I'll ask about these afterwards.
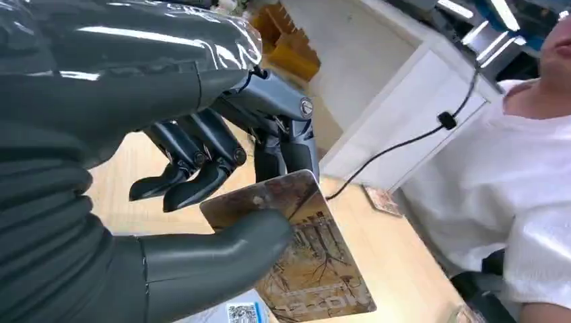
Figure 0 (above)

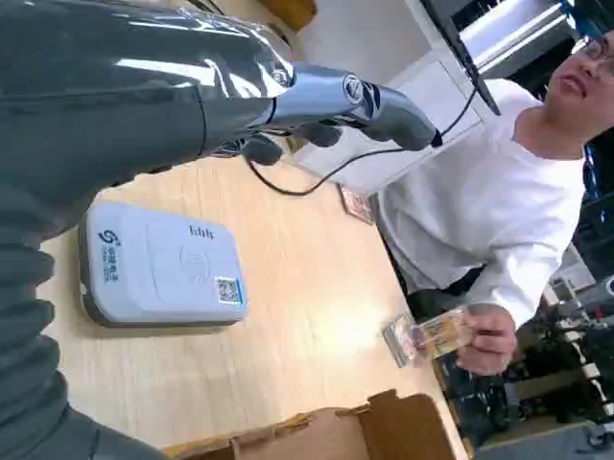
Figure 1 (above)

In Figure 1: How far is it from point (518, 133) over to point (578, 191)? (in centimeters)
~14.8 cm
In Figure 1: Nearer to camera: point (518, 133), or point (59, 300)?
point (59, 300)
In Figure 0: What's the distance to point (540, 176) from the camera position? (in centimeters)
~52.7 cm
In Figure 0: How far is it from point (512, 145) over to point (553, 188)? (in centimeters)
~10.2 cm
